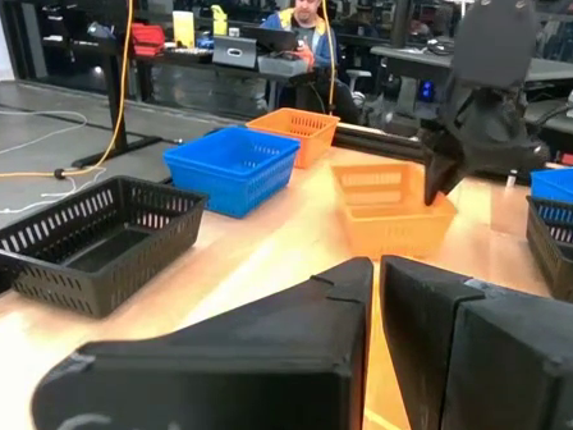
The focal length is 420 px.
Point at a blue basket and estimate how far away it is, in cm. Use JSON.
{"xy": [216, 173], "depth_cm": 48.5}
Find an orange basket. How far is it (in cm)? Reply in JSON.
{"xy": [395, 225], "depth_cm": 44.5}
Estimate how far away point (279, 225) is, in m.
0.51
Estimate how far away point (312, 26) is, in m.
2.40
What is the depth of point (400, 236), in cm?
45.3
